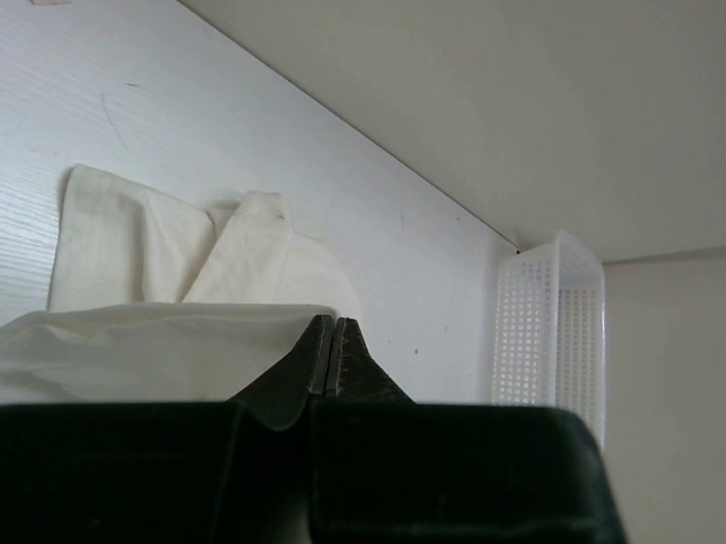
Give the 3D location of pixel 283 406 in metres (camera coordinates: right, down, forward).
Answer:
(-0.014, 0.023, 0.076)

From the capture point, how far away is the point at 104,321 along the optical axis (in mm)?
272

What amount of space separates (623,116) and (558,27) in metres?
0.14

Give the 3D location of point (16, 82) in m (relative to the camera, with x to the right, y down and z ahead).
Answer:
(-0.202, -0.111, 0.257)

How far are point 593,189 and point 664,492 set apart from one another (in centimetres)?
48.8

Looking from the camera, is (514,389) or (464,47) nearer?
(464,47)

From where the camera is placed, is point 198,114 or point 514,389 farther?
point 514,389

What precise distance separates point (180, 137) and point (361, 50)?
167 mm

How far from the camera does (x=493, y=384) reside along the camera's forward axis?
27.10 inches

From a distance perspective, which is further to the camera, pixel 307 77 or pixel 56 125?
pixel 307 77

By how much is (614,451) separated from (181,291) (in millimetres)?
745

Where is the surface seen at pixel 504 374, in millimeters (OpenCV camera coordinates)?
(213, 154, 681)

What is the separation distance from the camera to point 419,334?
1.816ft

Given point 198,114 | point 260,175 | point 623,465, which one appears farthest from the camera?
point 623,465

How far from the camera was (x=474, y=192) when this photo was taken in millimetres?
602

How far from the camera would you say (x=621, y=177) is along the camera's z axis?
54.4 centimetres

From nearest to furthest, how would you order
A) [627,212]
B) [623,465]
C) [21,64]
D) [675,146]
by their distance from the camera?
[21,64] < [675,146] < [627,212] < [623,465]

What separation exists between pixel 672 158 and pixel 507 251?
0.959ft

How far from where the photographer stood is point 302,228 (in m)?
0.42

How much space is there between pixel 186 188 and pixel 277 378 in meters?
0.28

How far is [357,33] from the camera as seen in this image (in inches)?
14.25

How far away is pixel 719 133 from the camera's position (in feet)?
1.49

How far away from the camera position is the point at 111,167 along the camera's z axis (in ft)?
0.96
